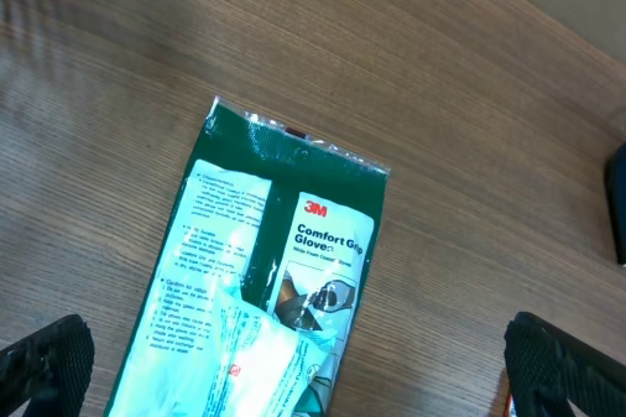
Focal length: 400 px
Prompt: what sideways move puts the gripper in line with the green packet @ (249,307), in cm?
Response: 3.4 centimetres to the left.

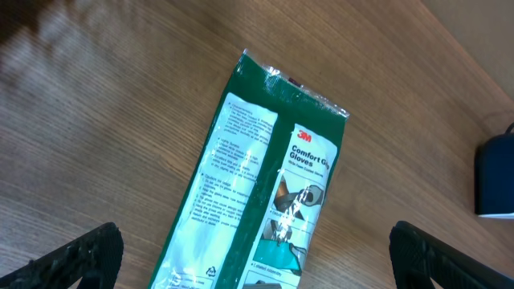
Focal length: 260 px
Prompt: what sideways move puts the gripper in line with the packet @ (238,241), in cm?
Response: 1.6 centimetres to the left.

